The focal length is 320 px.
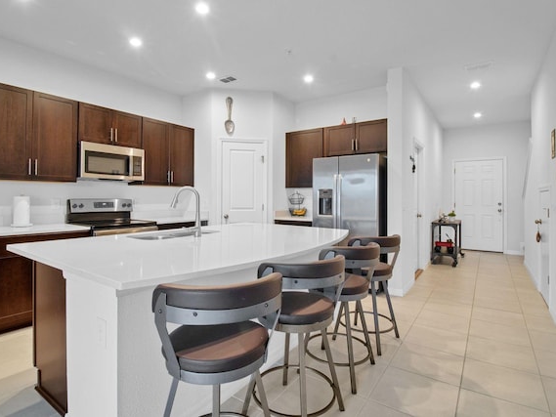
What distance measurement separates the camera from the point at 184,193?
4.95m

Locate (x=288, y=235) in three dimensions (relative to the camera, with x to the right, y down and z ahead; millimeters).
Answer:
(79, 203, 2407)

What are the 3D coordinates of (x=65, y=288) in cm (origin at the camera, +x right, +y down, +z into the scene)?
(-103, 39, 158)

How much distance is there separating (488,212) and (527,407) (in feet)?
20.0

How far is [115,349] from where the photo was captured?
1.31 meters

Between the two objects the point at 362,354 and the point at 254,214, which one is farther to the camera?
the point at 254,214

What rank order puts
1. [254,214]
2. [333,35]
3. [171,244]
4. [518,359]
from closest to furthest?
[171,244]
[518,359]
[333,35]
[254,214]

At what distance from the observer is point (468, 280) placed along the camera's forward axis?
4.64 meters

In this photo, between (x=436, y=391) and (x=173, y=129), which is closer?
(x=436, y=391)

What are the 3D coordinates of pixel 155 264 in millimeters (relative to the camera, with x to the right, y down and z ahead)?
(-515, 235, 1366)

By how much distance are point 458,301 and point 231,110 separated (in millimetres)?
3861

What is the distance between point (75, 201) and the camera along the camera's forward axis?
3.71 meters

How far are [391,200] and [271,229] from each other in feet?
6.20

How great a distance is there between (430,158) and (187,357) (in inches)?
228

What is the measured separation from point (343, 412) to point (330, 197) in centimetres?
291

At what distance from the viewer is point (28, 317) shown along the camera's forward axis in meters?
2.91

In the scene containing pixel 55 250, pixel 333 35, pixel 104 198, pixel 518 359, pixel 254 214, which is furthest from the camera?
pixel 254 214

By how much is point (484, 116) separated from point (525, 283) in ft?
10.9

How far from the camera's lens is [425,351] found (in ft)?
8.17

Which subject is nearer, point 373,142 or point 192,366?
point 192,366

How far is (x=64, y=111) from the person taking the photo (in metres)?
3.41

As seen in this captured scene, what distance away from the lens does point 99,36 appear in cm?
323

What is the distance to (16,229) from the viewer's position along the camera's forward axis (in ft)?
9.62
